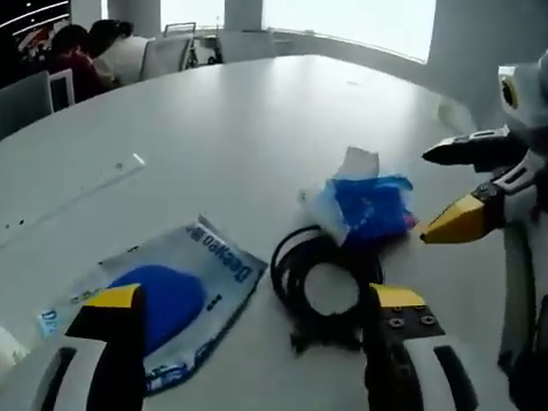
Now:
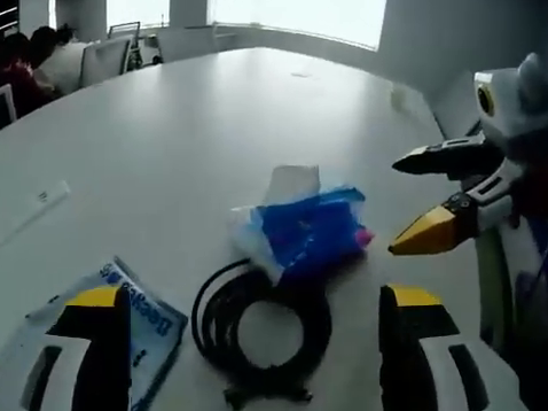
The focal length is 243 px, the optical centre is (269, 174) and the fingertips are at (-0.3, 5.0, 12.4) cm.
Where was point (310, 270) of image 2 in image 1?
[368, 238]
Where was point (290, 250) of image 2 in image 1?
[355, 217]
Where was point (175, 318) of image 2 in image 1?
[256, 266]
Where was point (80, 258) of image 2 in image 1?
[160, 216]
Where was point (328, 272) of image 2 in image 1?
[380, 245]
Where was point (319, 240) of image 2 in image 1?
[375, 216]
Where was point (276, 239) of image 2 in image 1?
[345, 207]
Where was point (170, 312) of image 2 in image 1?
[251, 261]
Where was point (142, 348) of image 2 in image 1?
[218, 293]
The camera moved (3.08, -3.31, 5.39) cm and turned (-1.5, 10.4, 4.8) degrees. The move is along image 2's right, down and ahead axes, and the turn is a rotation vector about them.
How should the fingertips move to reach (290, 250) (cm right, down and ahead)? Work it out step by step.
Match in image 1: (355, 217)
Lens distortion: small
Corrected for the turn = (355, 217) rotated by (1.5, -10.4, -4.8) degrees = (311, 203)
Parallax in y = 203 − 250 = -47 px
Pixels from centre = 203 − 174 = 29 px
Depth = (focal length × move down − pixels from centre × move ahead) / parallax = (243 × (-3.31) − 29 × 5.39) / (-47) = (-804.33 − 156.31) / (-47) = -960.64 / (-47) = 20.4 cm
Right of the camera ≈ 1.8 cm
Down from the camera ≈ 6.7 cm
Offset = (right, down, depth) − fingertips = (1.8, 6.7, 20.4) − (-0.3, 5.0, 12.4) = (2.1, 1.7, 8.0) cm
Is that point where the fingertips would close? no
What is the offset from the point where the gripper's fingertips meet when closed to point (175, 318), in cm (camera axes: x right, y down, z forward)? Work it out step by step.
Match in image 1: (256, 266)
Lens distortion: too large to triangulate
Estimated depth ≈ 17.1 cm
Right of the camera ≈ -8.1 cm
Down from the camera ≈ 12.4 cm
Offset = (right, down, depth) − fingertips = (-8.1, 12.4, 17.1) − (-0.3, 5.0, 12.4) = (-7.8, 7.4, 4.7) cm
Is that point where the fingertips would close? no
